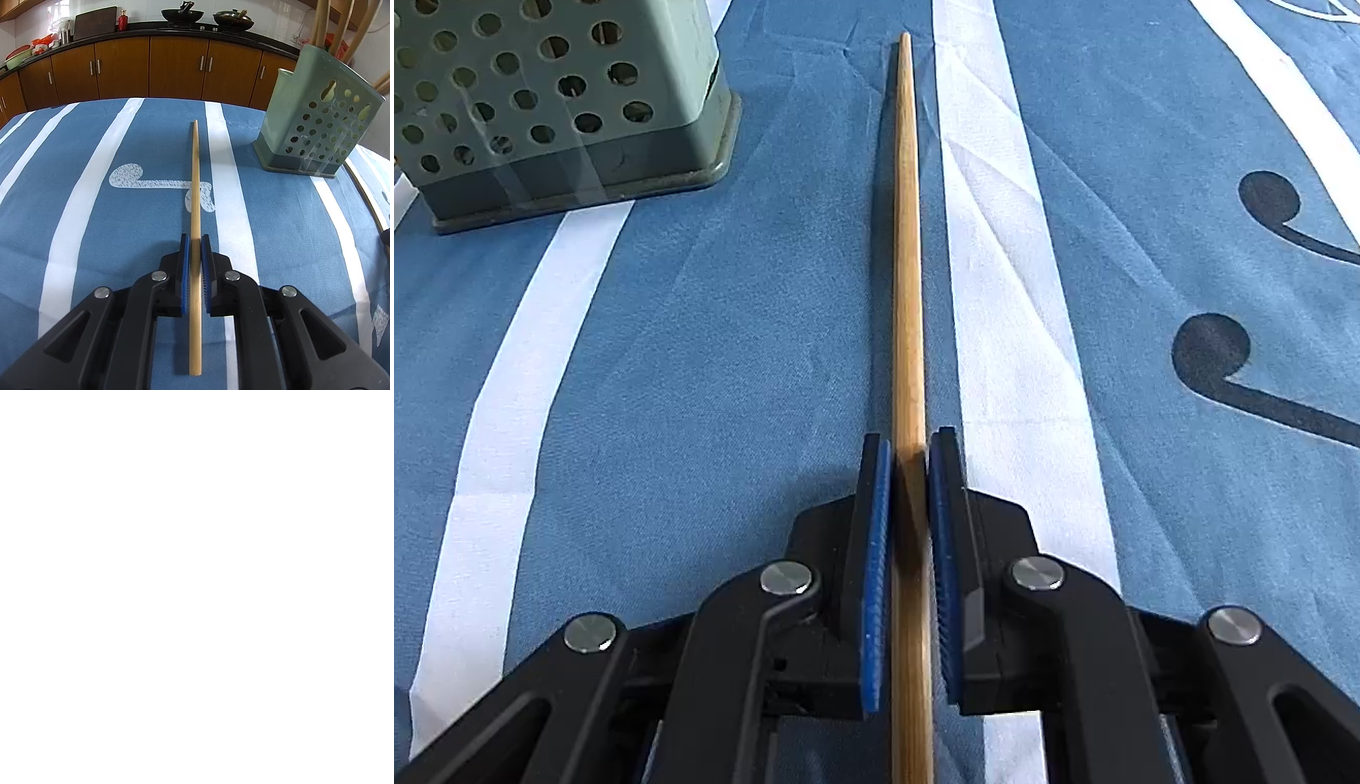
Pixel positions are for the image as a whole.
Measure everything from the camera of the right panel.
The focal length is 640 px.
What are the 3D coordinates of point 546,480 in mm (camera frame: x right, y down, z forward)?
(-82, 25, 144)

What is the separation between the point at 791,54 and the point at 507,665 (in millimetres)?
241

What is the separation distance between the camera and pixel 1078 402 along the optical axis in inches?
5.48

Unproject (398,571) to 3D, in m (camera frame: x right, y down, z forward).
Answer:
(-0.129, 0.055, 0.132)

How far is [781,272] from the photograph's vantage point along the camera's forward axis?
6.71 inches

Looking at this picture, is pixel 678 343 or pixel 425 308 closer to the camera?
pixel 678 343

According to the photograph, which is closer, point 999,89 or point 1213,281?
point 1213,281

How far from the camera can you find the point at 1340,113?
0.613 ft

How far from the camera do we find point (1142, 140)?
7.32 inches

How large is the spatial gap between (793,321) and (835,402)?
27 mm

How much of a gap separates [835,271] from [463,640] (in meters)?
0.14

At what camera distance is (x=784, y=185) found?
191mm

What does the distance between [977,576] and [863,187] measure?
5.30 inches

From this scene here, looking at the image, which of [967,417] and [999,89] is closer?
[967,417]

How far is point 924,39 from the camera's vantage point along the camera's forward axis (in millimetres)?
233

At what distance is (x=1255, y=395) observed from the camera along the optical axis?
0.435 feet

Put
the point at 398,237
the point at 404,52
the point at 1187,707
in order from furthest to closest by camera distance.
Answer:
the point at 398,237, the point at 404,52, the point at 1187,707

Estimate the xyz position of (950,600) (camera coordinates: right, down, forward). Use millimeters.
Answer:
(10, 29, 84)

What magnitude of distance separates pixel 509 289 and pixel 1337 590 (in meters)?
0.24

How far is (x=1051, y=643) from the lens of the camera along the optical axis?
0.07m

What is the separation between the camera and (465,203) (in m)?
0.20

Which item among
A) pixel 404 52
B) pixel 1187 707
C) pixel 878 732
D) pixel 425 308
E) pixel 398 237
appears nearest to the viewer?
pixel 1187 707

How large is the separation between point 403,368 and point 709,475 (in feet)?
0.41
